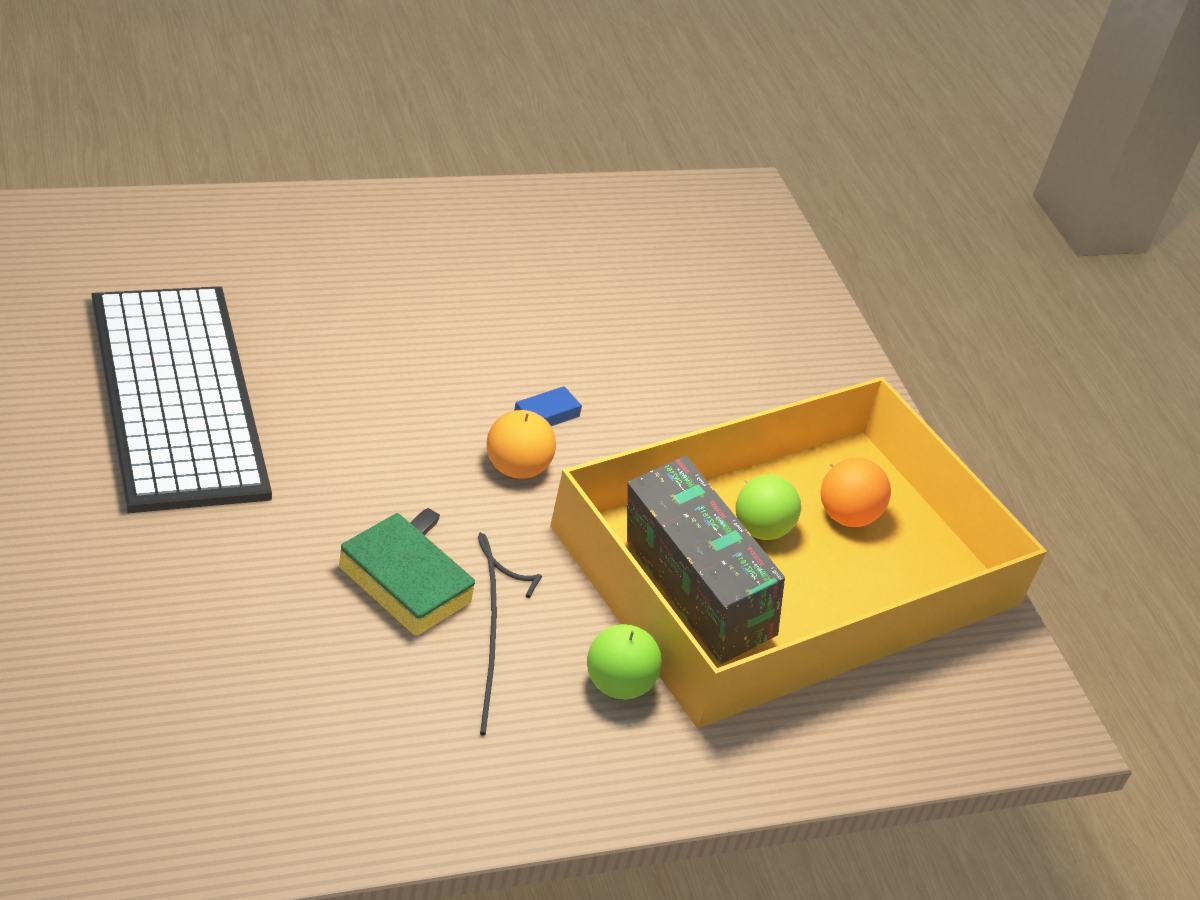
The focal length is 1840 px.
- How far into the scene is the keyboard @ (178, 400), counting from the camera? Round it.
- 1.8m or so.
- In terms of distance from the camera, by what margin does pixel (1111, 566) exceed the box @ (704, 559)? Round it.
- By about 1.1m.
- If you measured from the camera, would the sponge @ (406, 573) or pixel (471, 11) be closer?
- The sponge @ (406, 573) is nearer the lens.
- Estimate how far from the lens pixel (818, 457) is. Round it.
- Depth: 1.9m.
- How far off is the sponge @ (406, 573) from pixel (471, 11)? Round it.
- It comes to 2.2m.
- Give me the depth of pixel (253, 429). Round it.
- 1.7m from the camera.
